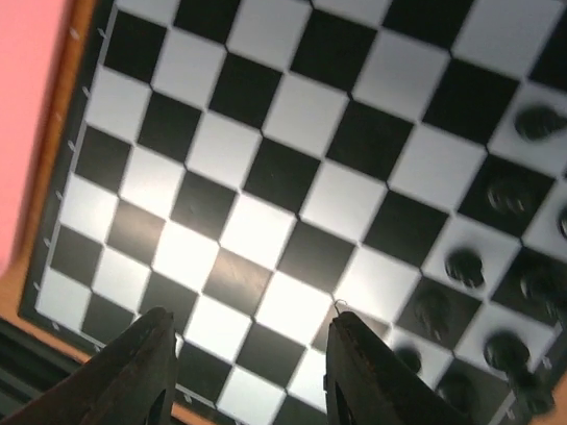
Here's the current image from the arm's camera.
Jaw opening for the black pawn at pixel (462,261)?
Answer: 1.5 cm
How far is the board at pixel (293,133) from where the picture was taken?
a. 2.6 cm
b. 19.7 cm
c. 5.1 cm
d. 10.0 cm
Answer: b. 19.7 cm
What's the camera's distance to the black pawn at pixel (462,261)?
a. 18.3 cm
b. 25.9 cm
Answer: a. 18.3 cm
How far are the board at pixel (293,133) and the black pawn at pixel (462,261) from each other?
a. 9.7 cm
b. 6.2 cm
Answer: a. 9.7 cm
